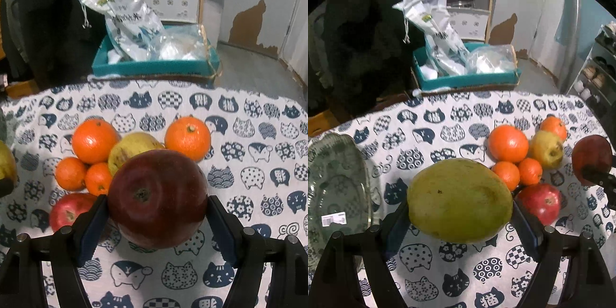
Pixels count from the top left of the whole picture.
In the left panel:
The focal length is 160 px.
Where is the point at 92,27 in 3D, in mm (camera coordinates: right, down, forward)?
(-207, -420, 397)

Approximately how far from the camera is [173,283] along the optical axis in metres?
0.144

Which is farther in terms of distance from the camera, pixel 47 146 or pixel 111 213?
pixel 47 146

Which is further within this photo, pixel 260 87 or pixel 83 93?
pixel 260 87

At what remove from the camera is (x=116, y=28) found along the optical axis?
369 millimetres

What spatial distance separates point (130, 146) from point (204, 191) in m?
0.089

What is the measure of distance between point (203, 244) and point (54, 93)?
1.252 ft

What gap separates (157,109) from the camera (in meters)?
0.267

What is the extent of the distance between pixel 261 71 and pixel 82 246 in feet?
4.782

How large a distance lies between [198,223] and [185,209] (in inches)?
0.72

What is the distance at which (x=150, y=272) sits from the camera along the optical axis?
155 mm

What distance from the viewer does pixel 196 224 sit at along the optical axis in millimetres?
94

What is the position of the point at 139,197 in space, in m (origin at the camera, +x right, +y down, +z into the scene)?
(-0.008, 0.024, 0.089)

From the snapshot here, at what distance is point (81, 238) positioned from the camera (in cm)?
6.5

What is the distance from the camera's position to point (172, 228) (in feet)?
0.282

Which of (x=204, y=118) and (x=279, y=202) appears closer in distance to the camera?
(x=279, y=202)

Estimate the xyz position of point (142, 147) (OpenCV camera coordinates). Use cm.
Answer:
(-1.1, -0.7, 16.5)

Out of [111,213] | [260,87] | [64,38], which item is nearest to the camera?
[111,213]

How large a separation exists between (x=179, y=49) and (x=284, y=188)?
1.371 ft

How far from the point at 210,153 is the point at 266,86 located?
1.072 m

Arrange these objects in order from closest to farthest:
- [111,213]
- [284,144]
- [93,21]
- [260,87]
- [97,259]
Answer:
[111,213] → [97,259] → [284,144] → [93,21] → [260,87]

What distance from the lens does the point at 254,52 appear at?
1155 millimetres

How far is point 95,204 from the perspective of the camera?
0.311ft
